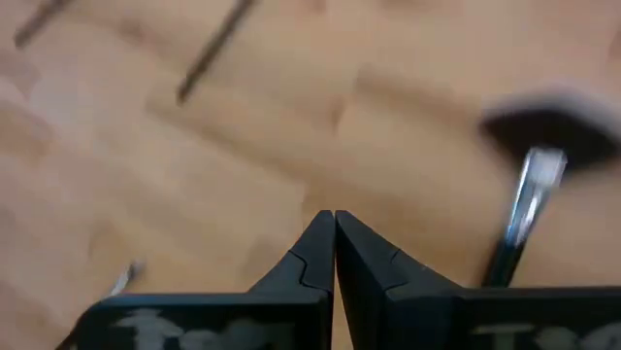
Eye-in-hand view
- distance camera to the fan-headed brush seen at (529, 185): 0.175 metres
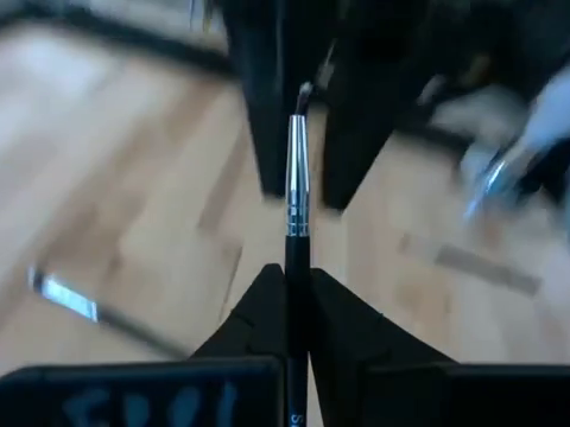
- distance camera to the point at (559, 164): 0.476 metres
